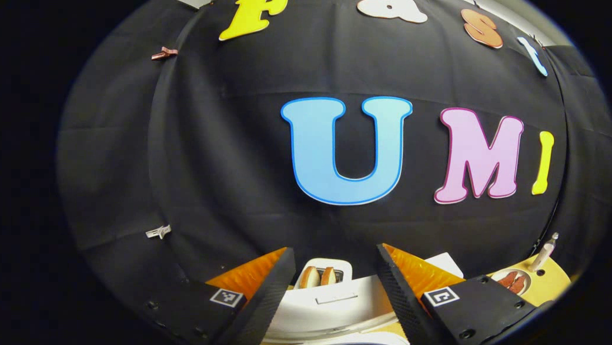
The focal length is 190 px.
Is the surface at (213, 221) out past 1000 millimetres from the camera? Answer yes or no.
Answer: no
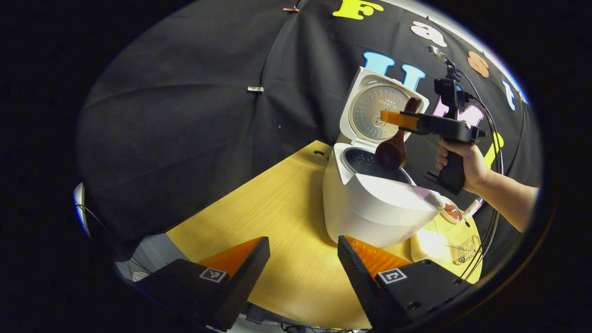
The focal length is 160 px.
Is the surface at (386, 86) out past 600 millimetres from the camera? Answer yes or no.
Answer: no
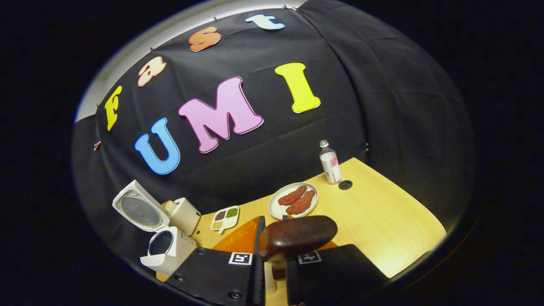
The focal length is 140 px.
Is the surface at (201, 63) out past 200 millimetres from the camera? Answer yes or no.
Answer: yes
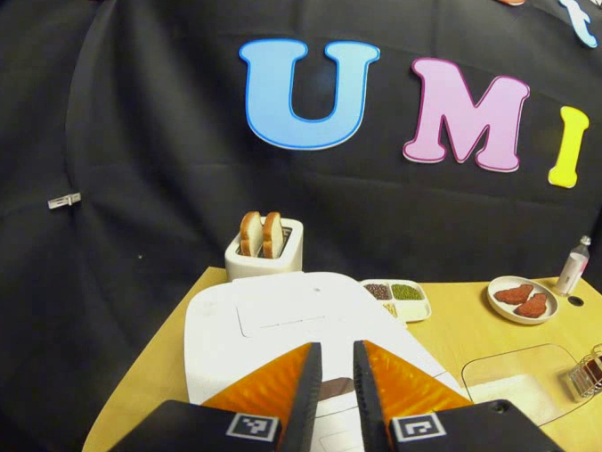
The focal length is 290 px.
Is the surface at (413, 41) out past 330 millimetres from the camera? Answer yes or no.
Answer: yes
